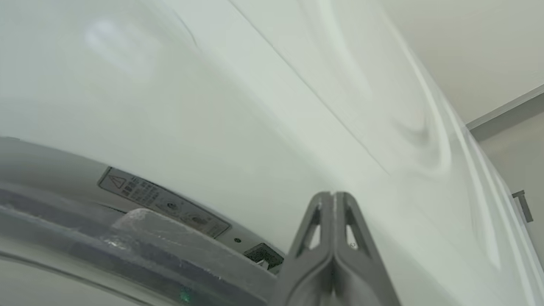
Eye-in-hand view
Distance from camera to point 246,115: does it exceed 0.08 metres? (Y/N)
Y
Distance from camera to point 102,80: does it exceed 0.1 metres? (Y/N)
Y
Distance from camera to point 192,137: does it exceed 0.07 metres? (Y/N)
Y
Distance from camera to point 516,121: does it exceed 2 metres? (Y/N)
N
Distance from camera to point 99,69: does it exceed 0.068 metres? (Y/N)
Y
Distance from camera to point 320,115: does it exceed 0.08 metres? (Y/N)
Y
